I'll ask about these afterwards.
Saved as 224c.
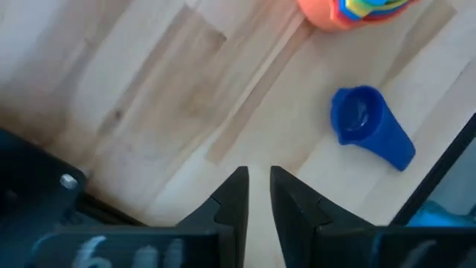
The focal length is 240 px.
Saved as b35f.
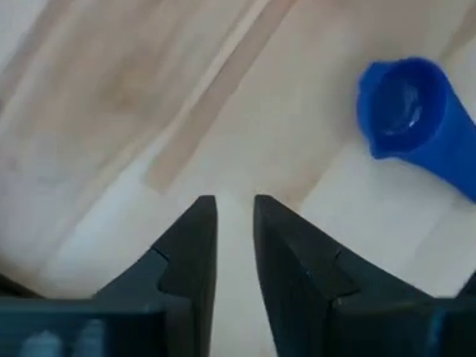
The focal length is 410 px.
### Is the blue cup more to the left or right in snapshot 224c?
right

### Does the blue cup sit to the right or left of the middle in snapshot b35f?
right

